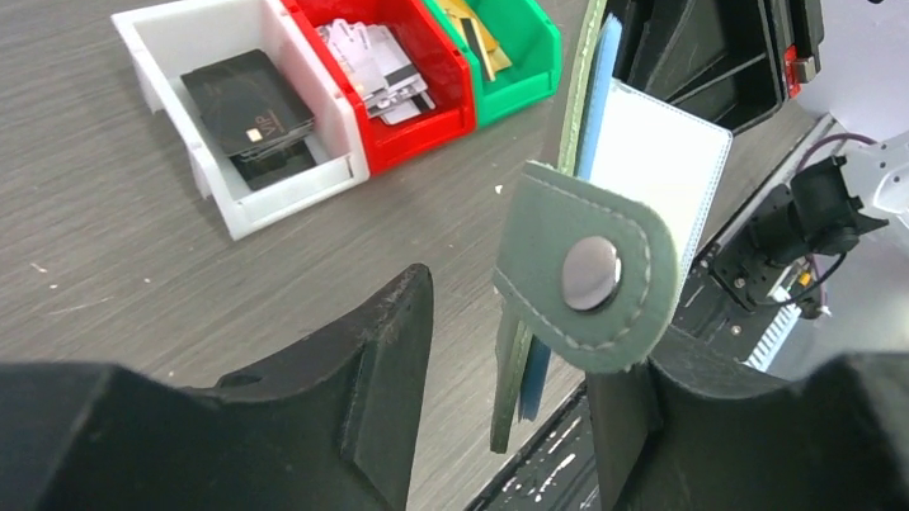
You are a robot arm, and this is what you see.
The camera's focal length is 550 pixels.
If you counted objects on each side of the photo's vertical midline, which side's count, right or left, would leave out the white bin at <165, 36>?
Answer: Right.
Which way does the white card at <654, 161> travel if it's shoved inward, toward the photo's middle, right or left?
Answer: Left.
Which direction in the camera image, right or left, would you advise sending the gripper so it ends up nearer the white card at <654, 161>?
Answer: Right.
